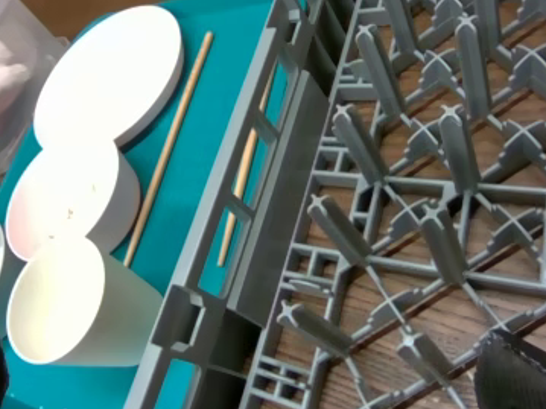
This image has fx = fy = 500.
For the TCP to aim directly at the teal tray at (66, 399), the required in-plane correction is 5.0 inches to the left and 9.0 inches down.
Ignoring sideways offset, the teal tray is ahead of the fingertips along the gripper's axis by 7.3 inches.
